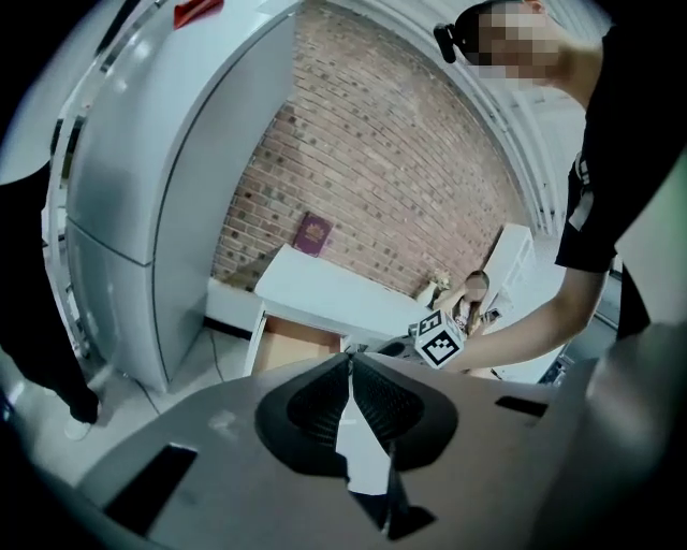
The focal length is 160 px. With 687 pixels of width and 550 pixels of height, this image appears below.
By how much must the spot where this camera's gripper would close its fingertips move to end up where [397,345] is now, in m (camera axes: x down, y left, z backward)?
(0.104, -0.101, -0.225)

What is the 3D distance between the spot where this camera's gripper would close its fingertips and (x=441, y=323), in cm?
20.5

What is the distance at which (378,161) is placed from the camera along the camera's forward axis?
2.794 ft

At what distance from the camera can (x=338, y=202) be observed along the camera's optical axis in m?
0.89

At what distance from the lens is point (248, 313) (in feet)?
3.16

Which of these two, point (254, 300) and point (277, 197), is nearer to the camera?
point (277, 197)

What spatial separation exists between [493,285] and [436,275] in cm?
72.8

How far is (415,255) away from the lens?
1.17 metres

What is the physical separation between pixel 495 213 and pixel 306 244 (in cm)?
183.2

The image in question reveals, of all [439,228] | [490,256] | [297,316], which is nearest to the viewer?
[297,316]

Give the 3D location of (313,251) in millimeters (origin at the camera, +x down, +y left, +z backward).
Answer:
(-129, 199, -915)

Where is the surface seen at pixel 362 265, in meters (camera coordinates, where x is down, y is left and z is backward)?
(-0.057, -0.092, -1.083)

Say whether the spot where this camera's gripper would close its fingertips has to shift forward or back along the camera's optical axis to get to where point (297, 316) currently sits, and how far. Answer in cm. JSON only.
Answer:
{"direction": "forward", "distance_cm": 34.4}

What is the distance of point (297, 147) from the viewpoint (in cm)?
71.9

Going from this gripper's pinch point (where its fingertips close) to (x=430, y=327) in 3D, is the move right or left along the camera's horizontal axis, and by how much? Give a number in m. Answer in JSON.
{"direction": "right", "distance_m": 0.139}

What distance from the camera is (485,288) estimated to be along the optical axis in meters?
1.07

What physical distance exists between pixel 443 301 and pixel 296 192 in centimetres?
126.7

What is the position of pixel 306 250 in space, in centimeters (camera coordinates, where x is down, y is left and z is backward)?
(-13.4, 24.0, -90.2)

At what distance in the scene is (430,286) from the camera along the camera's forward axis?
1.20m

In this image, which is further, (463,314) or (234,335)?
(463,314)

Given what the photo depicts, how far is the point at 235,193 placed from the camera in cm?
72.2

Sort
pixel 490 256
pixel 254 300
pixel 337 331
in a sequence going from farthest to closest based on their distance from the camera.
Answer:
pixel 490 256, pixel 254 300, pixel 337 331

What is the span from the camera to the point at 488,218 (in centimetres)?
126.1

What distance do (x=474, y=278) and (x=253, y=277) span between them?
1.62m

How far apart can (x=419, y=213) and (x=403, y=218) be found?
0.14 m

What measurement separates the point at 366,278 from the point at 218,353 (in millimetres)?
1097

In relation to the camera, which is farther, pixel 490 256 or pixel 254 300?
pixel 490 256
